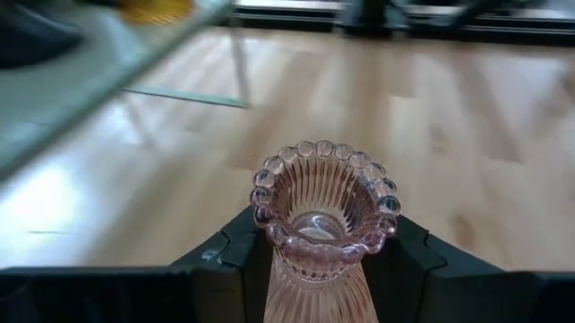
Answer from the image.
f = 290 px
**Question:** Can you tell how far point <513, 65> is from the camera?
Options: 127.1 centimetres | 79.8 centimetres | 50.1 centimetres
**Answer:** 50.1 centimetres

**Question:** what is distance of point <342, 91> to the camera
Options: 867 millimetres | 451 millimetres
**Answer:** 451 millimetres

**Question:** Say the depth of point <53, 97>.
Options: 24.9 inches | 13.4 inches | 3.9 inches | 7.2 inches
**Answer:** 7.2 inches

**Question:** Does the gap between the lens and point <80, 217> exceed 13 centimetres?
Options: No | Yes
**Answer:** Yes

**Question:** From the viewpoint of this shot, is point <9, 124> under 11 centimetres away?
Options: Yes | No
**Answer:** No

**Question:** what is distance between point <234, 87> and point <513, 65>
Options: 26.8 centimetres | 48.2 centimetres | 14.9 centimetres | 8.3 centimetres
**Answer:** 48.2 centimetres

